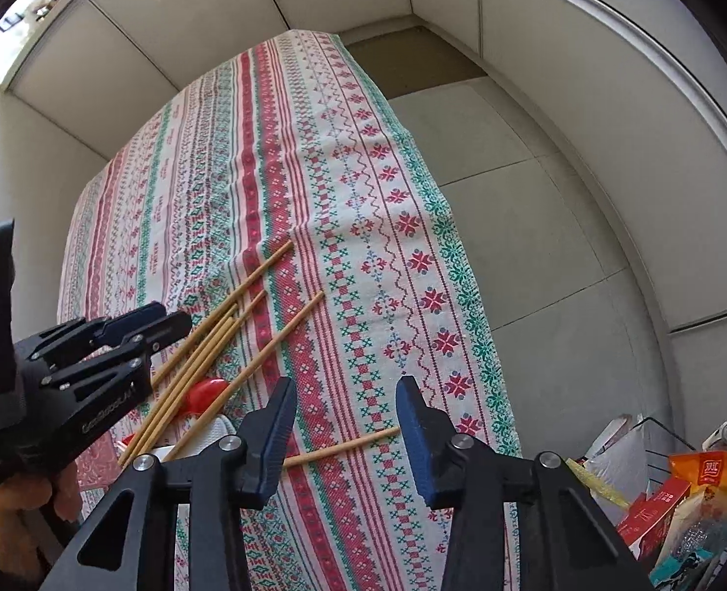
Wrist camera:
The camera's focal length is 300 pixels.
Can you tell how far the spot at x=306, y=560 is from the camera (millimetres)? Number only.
165

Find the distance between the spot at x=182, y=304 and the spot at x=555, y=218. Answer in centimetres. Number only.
63.1

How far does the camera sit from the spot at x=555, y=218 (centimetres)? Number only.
50.1

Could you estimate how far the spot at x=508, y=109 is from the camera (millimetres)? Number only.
586

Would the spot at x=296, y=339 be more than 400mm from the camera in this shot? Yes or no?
No

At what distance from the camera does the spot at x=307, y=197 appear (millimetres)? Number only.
243

